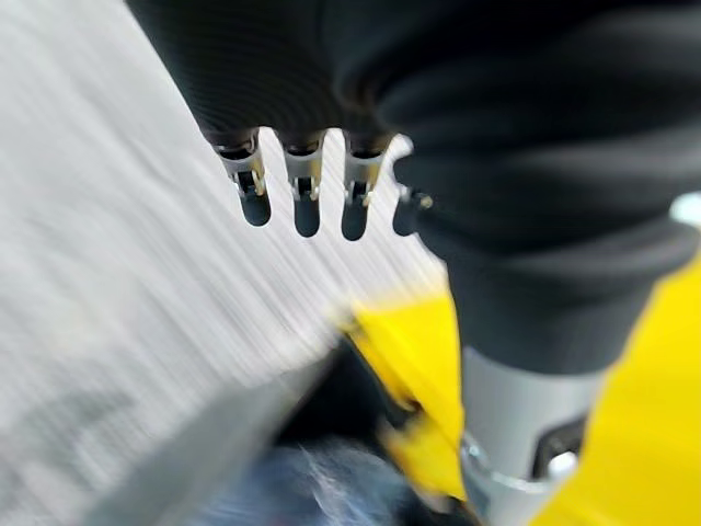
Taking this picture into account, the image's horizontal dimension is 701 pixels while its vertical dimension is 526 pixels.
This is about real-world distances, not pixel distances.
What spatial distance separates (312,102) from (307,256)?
0.66 m

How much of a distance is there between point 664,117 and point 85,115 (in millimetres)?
726

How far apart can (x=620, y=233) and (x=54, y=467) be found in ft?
1.84

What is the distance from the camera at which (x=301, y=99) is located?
0.07 m

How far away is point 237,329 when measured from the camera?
575mm

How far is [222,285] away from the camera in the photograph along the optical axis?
1.920 ft

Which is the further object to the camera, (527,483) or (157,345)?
(157,345)

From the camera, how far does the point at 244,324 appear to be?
1.922 feet

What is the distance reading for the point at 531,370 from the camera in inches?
3.44

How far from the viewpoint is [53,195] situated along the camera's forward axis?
0.48 metres

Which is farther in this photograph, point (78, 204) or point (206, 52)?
point (78, 204)

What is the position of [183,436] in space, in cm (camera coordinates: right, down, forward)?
(-24.3, 21.4, 47.9)

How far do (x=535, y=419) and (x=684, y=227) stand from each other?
0.248ft

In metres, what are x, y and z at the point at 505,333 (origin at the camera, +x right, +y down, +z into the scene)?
(0.032, 0.011, 0.073)

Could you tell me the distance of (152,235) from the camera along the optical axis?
0.54 m

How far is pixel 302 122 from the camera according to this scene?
0.242 feet

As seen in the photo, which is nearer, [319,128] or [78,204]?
[319,128]

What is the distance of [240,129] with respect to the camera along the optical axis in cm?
8.4

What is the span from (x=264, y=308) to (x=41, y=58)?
52.3 cm

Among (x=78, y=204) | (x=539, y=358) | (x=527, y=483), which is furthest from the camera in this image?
(x=78, y=204)

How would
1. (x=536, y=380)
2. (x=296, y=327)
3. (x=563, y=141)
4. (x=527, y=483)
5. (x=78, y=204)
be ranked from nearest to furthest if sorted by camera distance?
(x=563, y=141), (x=536, y=380), (x=527, y=483), (x=78, y=204), (x=296, y=327)

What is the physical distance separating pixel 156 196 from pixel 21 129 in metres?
0.18

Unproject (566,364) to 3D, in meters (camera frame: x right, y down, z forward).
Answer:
(0.044, 0.017, 0.073)
